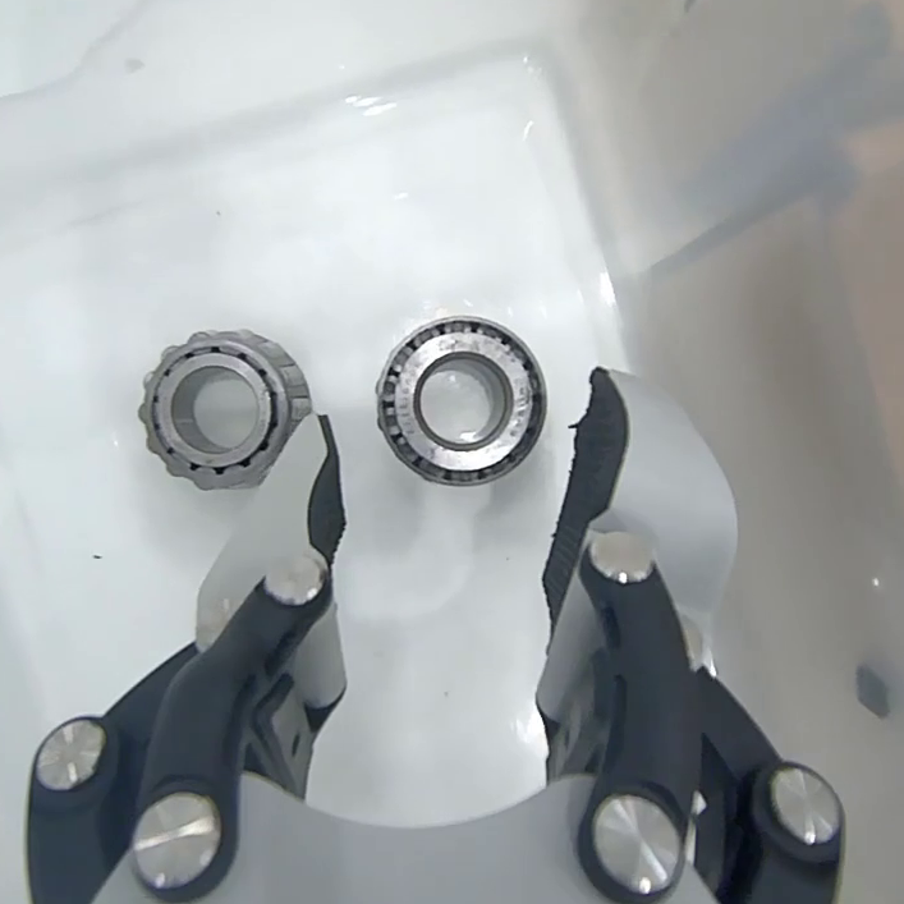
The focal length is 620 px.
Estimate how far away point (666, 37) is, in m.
0.110
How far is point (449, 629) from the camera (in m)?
0.155
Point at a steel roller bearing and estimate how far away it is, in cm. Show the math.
Pixel: (225, 397)
Endpoints: (171, 473), (267, 339)
Size in pixels = sqrt((267 - 171)**2 + (473 - 339)**2) = 165 px
Actual size ~ 3.7 cm
Distance = focal length * actual size / size in pixels = 620 * 3.7 / 165 = 13.9 cm
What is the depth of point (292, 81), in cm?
15.1
